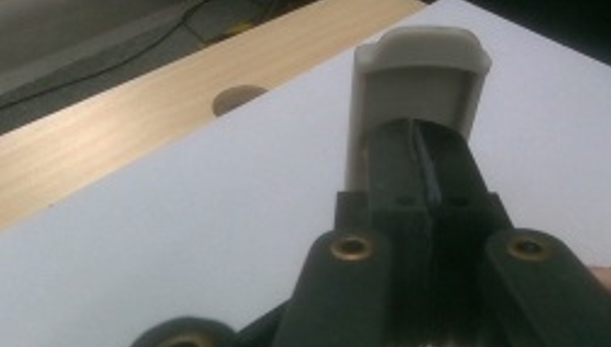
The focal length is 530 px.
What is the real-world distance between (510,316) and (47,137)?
1.227 ft

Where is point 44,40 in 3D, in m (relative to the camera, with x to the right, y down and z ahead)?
(-0.769, -0.400, 1.616)

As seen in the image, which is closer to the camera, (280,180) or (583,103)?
(280,180)

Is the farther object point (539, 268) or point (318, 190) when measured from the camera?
point (318, 190)

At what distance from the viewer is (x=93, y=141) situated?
0.376 m

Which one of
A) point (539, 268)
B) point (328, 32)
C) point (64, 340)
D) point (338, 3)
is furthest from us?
point (338, 3)

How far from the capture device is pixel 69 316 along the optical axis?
26.1 centimetres

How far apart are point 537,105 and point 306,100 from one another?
175mm

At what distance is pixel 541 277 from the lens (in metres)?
0.065

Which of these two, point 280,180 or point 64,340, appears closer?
point 64,340

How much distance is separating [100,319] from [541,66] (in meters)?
0.368

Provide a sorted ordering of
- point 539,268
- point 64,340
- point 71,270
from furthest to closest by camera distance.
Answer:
1. point 71,270
2. point 64,340
3. point 539,268

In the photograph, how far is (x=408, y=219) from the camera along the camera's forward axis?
0.265 feet

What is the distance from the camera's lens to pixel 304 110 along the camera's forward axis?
371 millimetres

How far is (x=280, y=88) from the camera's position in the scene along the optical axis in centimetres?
38.9

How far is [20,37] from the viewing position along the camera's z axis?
1625mm

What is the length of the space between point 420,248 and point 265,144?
272 mm

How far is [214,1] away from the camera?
181.3 cm

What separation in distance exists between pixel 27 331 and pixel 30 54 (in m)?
1.520

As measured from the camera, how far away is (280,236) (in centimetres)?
29.5

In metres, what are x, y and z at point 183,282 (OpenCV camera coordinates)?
(-0.060, 0.054, 0.274)

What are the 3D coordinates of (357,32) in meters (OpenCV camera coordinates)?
(0.050, -0.133, 0.485)

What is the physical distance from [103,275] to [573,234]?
0.846 feet
